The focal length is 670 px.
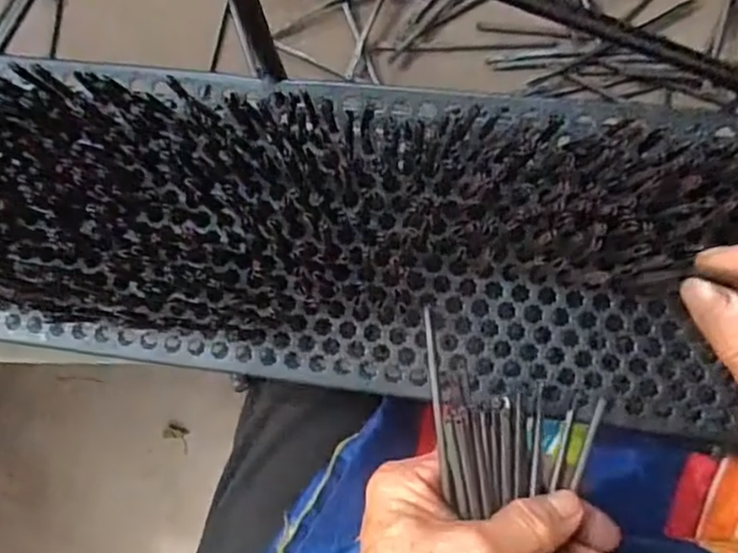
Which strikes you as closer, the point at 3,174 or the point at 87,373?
the point at 3,174

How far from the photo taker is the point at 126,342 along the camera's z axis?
1.030 feet

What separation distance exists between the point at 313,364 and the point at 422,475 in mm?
72

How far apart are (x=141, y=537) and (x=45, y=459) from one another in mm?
189

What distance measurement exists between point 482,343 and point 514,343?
15mm

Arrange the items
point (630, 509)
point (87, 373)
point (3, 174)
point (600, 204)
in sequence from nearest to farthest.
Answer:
1. point (3, 174)
2. point (600, 204)
3. point (630, 509)
4. point (87, 373)

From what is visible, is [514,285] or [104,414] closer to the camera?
[514,285]

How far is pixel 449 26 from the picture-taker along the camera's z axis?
0.407 metres

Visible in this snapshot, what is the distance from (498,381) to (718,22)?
250 millimetres

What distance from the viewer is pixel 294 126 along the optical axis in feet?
1.054

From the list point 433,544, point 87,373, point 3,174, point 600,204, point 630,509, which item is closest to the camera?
point 433,544

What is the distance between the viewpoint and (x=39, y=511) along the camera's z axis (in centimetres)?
97.3

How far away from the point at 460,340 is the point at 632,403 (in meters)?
0.079

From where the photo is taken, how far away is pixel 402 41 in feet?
1.334

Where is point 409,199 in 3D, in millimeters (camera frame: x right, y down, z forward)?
(18, -36, 320)

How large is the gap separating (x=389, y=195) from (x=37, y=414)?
0.836 metres

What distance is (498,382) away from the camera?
308mm

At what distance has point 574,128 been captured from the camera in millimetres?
318

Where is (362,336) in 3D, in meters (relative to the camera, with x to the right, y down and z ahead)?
(-0.004, 0.029, 0.315)

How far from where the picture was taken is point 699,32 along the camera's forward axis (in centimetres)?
40.1

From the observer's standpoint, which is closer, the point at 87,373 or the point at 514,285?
the point at 514,285

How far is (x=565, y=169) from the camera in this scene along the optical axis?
0.318 meters

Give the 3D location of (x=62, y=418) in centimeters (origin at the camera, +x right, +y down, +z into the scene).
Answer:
(-45.8, 21.2, 95.1)
